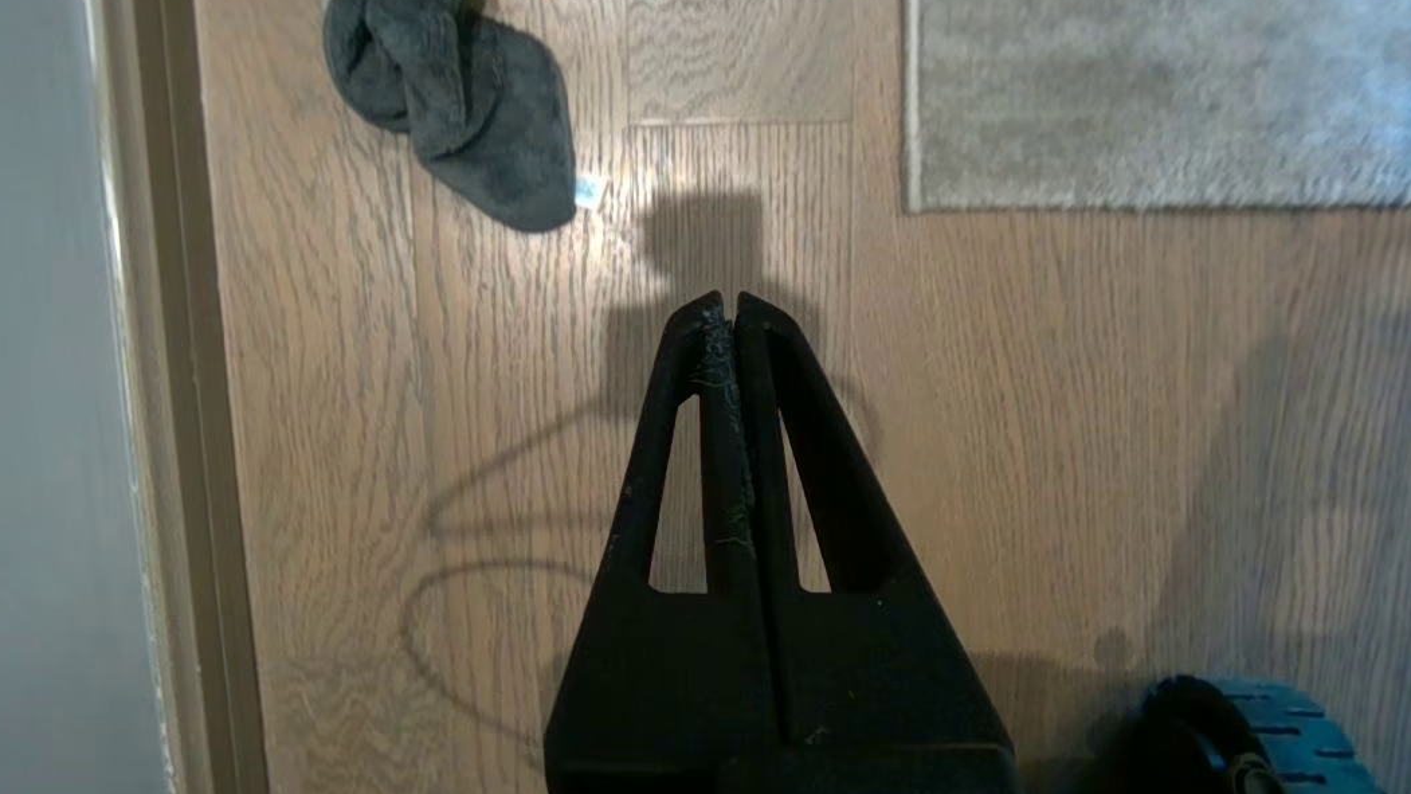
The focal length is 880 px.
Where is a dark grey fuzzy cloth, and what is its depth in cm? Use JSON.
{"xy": [442, 73], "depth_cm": 42.9}
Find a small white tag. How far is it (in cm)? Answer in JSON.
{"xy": [591, 187], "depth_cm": 50.7}
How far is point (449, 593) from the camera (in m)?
0.55
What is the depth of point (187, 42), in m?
0.48
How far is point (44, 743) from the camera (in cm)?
40.0
